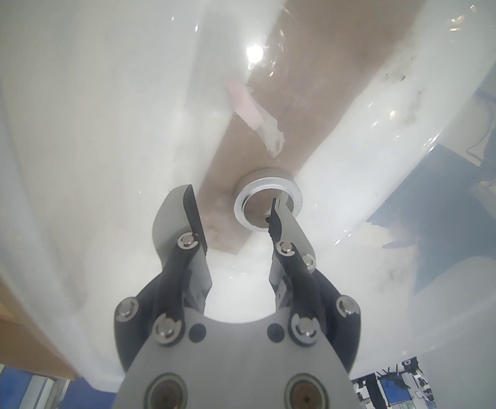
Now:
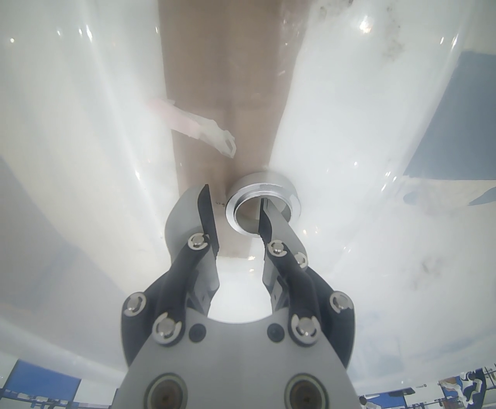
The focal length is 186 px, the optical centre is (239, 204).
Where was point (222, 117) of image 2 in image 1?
[284, 120]
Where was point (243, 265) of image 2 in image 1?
[230, 261]
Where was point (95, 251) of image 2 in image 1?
[59, 219]
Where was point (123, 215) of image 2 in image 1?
[126, 182]
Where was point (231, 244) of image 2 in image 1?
[227, 238]
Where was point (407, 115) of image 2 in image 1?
[399, 165]
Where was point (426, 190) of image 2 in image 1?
[390, 222]
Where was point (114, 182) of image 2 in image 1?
[140, 143]
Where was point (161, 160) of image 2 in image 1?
[208, 137]
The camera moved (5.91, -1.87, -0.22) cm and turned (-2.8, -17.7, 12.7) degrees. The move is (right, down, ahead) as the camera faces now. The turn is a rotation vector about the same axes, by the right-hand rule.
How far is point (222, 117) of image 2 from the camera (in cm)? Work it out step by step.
Same point in image 1: (284, 120)
Lens distortion: small
With the camera's turn undone = (284, 120) rotated by (2.8, 17.7, -12.7) degrees = (329, 82)
Disparity in x = 329 - 222 = 107 px
Pixels from centre = 329 - 239 = 90 px
Depth = (focal length * move right - pixels from centre * move ahead) / disparity = (186 * 5.91 - 90 * (-0.22)) / 107 = (1099.26 - (-19.8)) / 107 = 1119.06 / 107 = 10.5 cm
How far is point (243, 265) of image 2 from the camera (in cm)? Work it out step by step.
Same point in image 1: (230, 261)
Lens distortion: small
With the camera's turn undone = (230, 261) rotated by (2.8, 17.7, -12.7) degrees = (300, 248)
Disparity in x = 300 - 243 = 57 px
Pixels from centre = 300 - 239 = 61 px
Depth = (focal length * move right - pixels from centre * move ahead) / disparity = (186 * 5.91 - 61 * (-0.22)) / 57 = (1099.26 - (-13.42)) / 57 = 1112.68 / 57 = 19.5 cm
